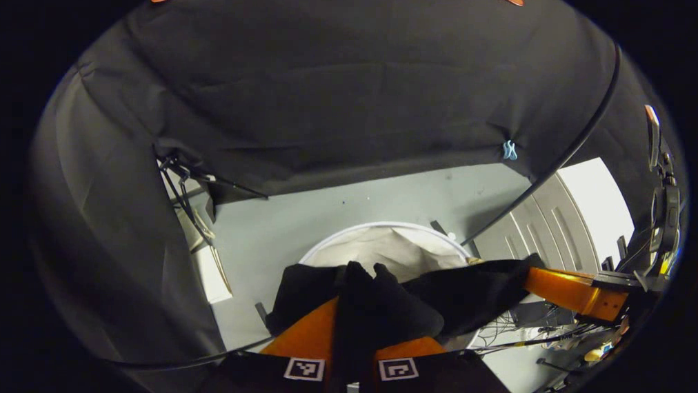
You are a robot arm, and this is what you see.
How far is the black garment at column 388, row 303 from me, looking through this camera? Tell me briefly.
From the lens, the black garment at column 388, row 303 is about 4.5 in away.
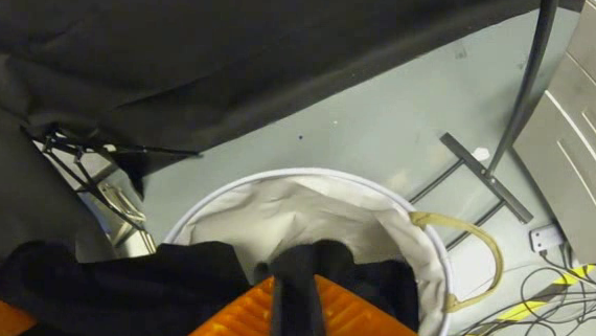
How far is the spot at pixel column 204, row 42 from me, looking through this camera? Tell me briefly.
From the lens, the spot at pixel column 204, row 42 is about 25.9 in away.
